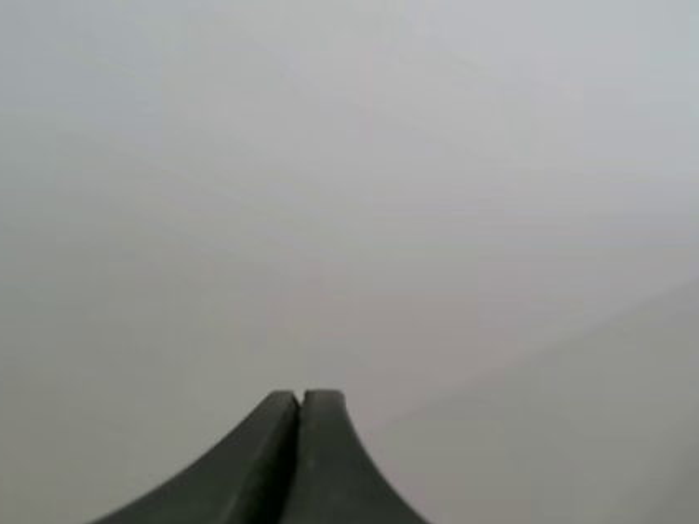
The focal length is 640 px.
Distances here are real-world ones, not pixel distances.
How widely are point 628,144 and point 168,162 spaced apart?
34.2 centimetres

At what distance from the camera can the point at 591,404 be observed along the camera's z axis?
0.52m

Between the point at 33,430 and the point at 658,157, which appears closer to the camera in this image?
the point at 658,157

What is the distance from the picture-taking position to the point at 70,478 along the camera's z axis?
526 millimetres

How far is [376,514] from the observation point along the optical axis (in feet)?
0.23

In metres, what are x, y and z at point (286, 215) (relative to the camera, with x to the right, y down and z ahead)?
(-0.047, -0.035, 0.478)

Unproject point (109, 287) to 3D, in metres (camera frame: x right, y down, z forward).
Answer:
(-0.180, 0.019, 0.489)

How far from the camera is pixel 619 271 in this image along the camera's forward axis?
1.623 feet

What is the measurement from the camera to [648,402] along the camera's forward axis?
1.703 ft

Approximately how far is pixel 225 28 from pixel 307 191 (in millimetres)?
128

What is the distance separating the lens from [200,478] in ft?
0.26

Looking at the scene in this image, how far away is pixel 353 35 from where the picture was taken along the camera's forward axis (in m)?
0.45

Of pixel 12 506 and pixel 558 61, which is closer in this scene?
pixel 558 61

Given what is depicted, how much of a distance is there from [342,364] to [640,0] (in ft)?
1.15

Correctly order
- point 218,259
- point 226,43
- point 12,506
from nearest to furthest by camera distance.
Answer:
point 226,43 < point 218,259 < point 12,506

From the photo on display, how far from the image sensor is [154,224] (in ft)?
1.57

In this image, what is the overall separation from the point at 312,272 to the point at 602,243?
22.6 centimetres

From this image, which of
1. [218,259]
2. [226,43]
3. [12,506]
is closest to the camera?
[226,43]

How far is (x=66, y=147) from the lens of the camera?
464 mm

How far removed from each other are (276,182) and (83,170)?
0.14 m

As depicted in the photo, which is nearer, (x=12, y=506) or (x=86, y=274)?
(x=86, y=274)

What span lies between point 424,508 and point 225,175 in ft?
1.04

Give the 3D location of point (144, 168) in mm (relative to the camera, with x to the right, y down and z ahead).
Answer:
(-149, -68, 468)
